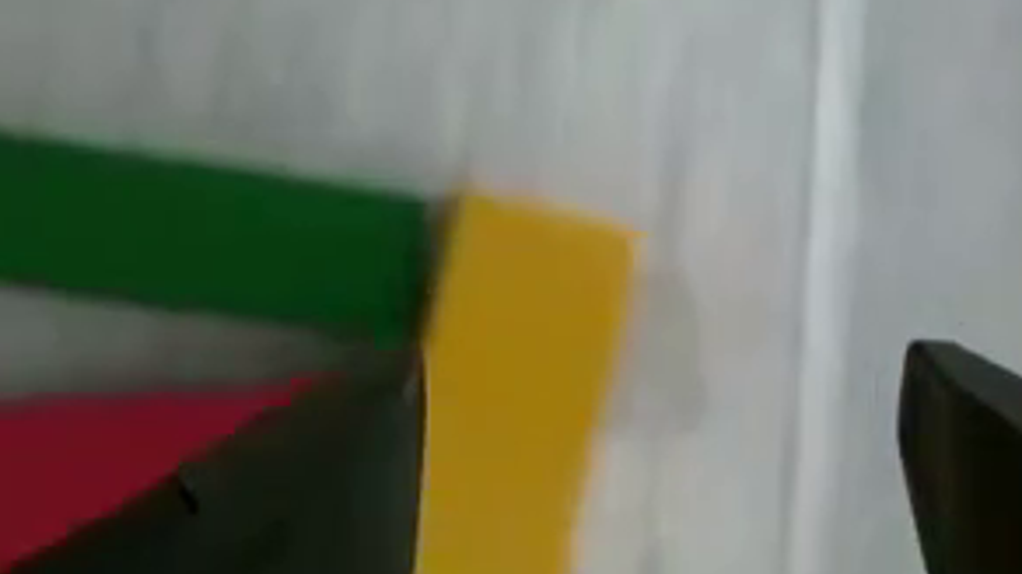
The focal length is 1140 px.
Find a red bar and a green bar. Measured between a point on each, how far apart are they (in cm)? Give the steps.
Red bar: pixel (68, 481), depth ~ 17.8 cm
Green bar: pixel (183, 232), depth ~ 18.1 cm
Difference across the image ~ 4.3 cm
Depth difference = 18.1 - 17.8 = 0.3 cm
Total distance = sqrt(difference across the image**2 + depth difference**2) = sqrt(4.3**2 + 0.3**2) = 4.3 cm
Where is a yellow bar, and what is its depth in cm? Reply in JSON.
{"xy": [516, 390], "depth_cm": 17.3}
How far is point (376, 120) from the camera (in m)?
0.200
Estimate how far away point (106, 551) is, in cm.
6.4
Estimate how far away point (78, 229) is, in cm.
17.8
